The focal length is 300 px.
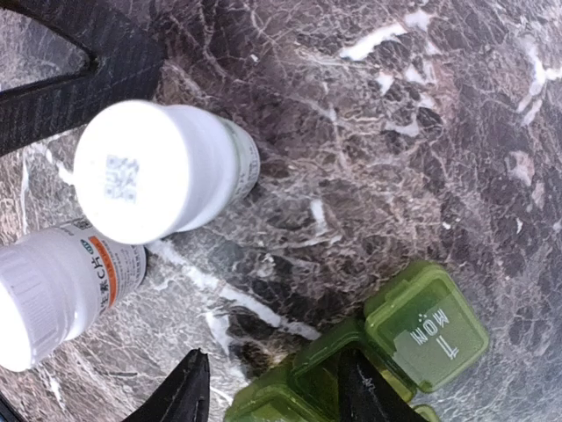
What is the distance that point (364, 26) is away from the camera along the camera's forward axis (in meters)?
0.09

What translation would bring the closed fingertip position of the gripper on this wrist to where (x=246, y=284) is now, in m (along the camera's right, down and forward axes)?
(-0.009, -0.027, 0.007)

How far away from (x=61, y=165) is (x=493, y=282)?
0.18 metres

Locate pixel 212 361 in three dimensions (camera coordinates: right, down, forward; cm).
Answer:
(-2.4, 5.9, 10.7)

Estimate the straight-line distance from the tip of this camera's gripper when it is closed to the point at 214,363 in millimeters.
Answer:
28

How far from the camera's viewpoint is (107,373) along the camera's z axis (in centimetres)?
11.4

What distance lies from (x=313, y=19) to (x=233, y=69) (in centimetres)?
3.2

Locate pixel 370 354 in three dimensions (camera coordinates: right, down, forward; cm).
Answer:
(2.9, 4.3, 8.0)

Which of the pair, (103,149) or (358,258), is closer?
(103,149)

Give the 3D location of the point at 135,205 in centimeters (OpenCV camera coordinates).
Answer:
(-2.3, -0.1, 4.7)

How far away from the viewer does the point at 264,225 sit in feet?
0.32

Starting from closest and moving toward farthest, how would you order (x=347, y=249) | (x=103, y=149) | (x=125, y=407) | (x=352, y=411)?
(x=103, y=149) → (x=352, y=411) → (x=347, y=249) → (x=125, y=407)

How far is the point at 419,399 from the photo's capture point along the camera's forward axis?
0.342 ft

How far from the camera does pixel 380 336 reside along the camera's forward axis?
7.6 centimetres

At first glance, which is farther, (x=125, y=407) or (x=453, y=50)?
(x=125, y=407)

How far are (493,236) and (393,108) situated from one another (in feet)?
0.20

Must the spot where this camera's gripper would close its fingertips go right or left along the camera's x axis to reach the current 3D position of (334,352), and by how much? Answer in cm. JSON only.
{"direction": "right", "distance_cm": 1.8}

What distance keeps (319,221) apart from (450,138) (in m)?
0.05

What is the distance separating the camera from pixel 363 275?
97mm

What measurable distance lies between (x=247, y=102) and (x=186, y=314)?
78mm

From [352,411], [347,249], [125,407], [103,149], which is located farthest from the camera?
[125,407]

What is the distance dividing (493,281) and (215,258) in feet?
0.35

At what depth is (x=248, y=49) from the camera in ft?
0.29

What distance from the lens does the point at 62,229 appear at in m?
0.07

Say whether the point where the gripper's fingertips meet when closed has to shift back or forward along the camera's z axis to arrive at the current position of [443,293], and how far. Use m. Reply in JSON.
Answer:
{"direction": "back", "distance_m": 0.022}

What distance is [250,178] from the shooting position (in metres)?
0.08
